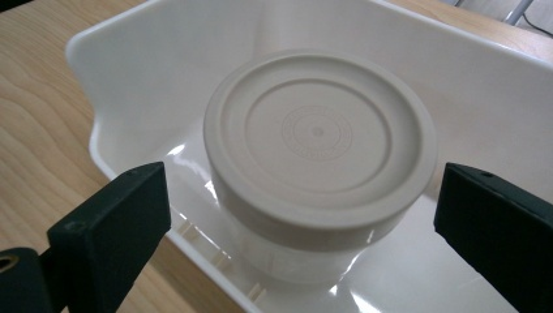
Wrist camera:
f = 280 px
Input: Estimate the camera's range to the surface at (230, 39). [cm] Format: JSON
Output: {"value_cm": 19.0}
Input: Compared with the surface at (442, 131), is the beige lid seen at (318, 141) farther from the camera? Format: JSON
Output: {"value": false}
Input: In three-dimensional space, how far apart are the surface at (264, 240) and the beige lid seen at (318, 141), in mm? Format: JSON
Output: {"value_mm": 38}
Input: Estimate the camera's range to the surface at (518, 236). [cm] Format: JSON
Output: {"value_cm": 6.6}
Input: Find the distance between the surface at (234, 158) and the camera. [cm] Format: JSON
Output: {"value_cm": 8.8}
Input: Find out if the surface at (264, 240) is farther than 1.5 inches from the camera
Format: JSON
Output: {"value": true}
